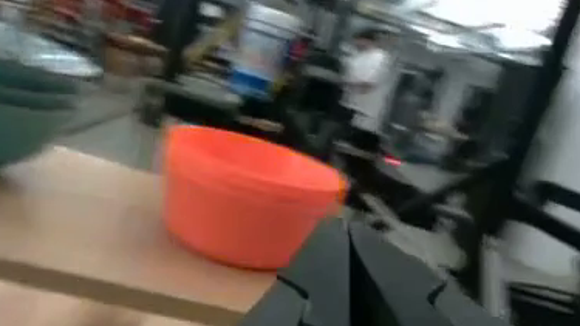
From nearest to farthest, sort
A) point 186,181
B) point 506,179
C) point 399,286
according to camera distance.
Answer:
point 399,286, point 186,181, point 506,179

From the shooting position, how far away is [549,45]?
675 millimetres

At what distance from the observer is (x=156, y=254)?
309 millimetres

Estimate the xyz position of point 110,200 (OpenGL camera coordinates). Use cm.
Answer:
(-13.3, -2.7, -37.7)

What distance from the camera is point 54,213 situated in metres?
0.321

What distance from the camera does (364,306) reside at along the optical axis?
0.084m

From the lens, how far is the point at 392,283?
7.5 centimetres

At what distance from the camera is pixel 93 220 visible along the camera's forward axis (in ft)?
1.086

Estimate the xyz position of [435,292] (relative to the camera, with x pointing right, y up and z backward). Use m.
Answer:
(0.021, -0.019, -0.071)

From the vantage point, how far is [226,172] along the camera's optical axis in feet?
0.920

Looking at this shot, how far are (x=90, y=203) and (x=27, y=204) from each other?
44mm

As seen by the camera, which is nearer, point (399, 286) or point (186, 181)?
point (399, 286)

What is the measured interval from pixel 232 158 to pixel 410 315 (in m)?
0.300

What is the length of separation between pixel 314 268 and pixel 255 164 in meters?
0.287

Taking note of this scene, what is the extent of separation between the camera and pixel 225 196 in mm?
285

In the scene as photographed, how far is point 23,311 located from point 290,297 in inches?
18.58

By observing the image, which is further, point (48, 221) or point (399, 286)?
point (48, 221)

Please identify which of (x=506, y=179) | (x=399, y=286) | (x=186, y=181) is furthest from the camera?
(x=506, y=179)

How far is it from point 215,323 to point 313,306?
19.7 centimetres

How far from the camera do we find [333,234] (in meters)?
0.096

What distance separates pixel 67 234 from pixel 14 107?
3.21 inches

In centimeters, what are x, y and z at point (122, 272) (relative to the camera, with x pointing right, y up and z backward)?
(-8.9, -5.9, -27.2)
